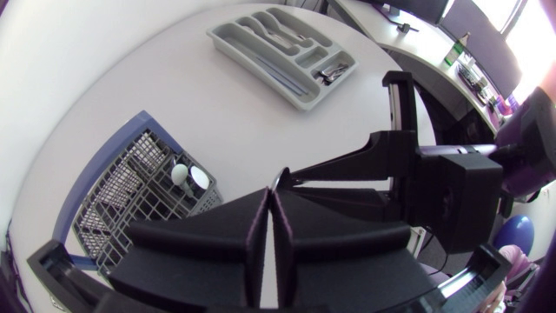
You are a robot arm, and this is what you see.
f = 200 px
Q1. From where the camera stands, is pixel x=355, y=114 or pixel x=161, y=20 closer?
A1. pixel x=355, y=114

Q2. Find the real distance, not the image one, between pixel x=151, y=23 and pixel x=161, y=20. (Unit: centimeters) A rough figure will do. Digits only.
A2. 4

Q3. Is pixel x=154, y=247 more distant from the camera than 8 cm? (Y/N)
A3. N.

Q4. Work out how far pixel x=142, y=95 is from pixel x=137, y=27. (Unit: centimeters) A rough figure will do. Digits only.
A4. 29

